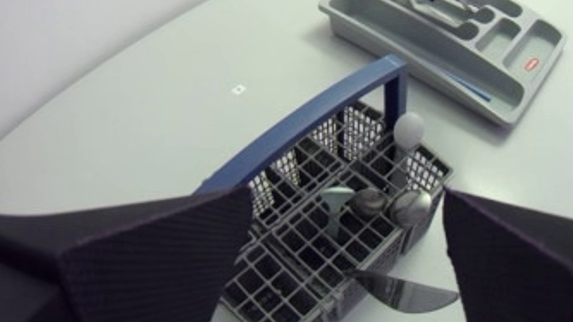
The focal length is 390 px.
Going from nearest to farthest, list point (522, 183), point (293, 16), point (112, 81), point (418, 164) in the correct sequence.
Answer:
point (418, 164)
point (522, 183)
point (112, 81)
point (293, 16)

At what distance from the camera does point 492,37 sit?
0.556 meters

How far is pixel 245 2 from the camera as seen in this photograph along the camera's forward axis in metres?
0.719

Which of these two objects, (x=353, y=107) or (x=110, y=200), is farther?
(x=110, y=200)

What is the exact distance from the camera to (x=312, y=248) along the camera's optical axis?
0.298m

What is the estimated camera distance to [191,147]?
1.729ft

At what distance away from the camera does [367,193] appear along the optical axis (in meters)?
0.297

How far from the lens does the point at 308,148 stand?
0.358 meters

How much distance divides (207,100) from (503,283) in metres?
0.549

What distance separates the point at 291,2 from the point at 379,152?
1.554ft

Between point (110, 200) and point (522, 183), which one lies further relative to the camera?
point (110, 200)

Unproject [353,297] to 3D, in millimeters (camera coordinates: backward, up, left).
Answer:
(-337, -125, -56)

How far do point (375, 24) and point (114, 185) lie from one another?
489 mm

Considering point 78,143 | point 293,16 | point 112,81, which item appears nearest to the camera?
point 78,143

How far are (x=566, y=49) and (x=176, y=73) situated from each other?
69.5 cm

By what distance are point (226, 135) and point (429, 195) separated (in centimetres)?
31.4

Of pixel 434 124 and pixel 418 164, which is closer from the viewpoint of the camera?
pixel 418 164

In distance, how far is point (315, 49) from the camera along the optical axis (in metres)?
0.616

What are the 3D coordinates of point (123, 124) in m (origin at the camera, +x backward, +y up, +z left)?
(-0.566, 0.046, 0.255)

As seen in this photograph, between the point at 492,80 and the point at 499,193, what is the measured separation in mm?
186

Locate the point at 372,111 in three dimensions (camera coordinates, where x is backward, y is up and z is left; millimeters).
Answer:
(-366, 48, -82)

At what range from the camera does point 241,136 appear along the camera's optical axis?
20.71 inches

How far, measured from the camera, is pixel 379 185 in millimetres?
332
